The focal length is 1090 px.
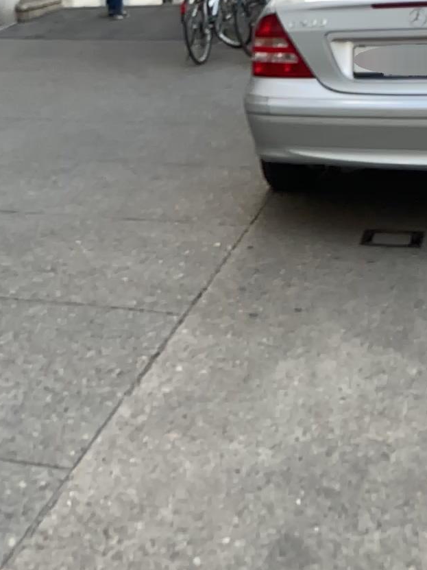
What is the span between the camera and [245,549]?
254 centimetres

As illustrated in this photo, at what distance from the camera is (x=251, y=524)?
2.64 meters

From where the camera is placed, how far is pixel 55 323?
151 inches

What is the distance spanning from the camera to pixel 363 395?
329cm

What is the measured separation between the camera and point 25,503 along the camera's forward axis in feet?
8.92

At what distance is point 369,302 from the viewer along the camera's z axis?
4030 mm

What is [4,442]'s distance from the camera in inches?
119

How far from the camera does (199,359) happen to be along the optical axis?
11.7 ft

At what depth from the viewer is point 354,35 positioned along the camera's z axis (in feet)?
14.5
